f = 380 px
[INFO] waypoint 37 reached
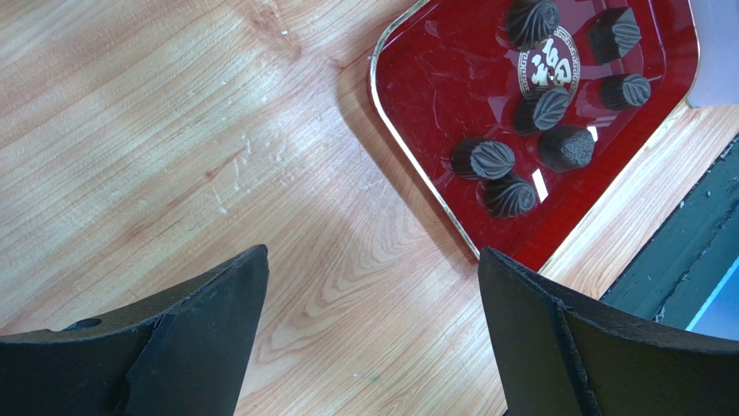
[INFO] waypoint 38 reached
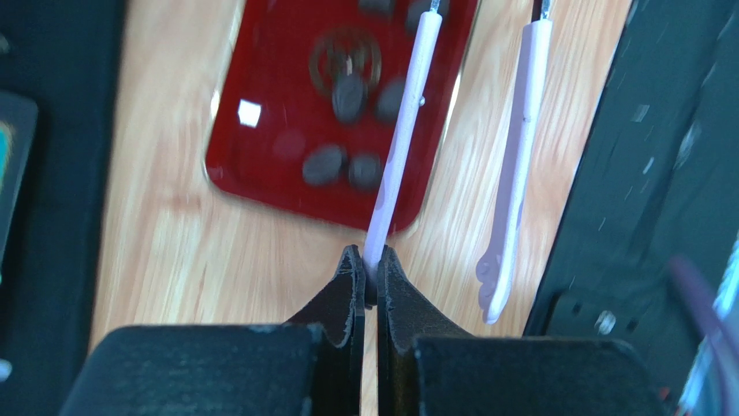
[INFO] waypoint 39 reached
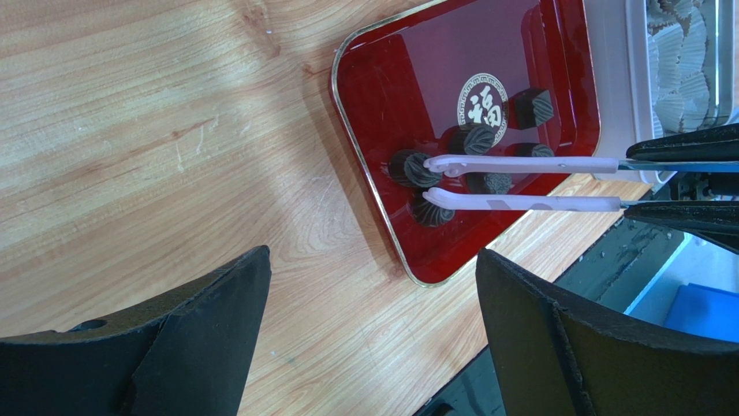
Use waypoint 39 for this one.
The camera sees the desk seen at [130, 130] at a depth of 16.6 cm.
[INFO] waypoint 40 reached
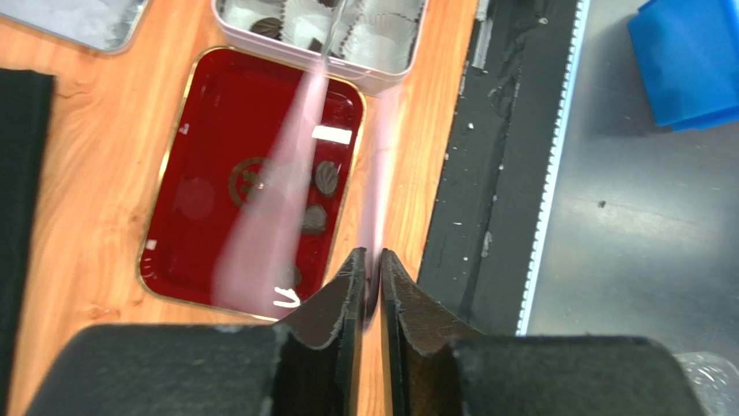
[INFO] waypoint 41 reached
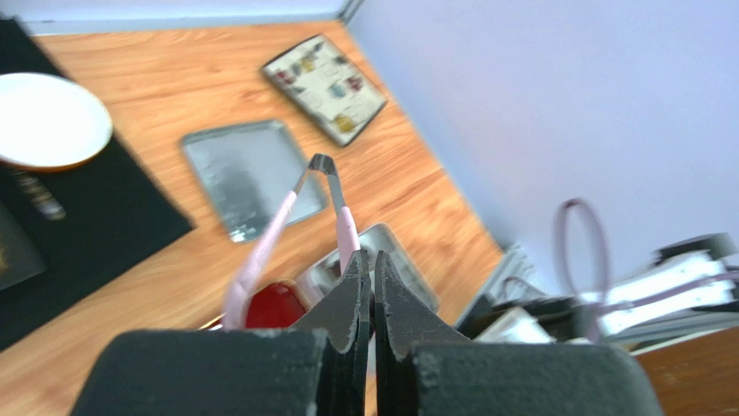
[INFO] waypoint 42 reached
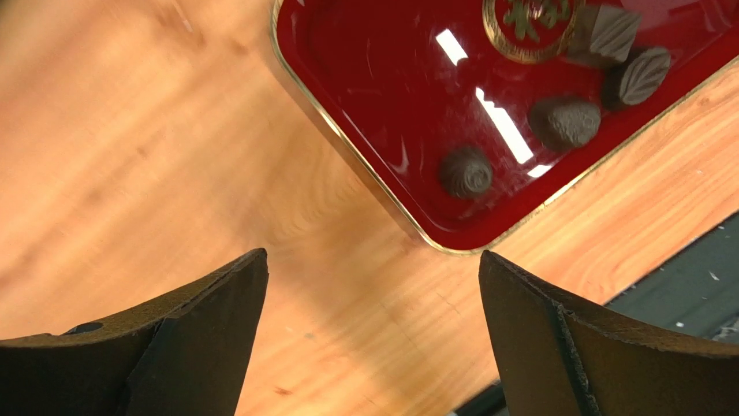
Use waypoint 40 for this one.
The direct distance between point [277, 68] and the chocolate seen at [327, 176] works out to 11.6 cm.
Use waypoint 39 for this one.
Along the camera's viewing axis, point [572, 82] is 33.0 cm out.
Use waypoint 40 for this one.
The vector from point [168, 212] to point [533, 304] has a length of 38.2 cm.
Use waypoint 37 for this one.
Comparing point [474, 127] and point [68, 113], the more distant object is point [474, 127].
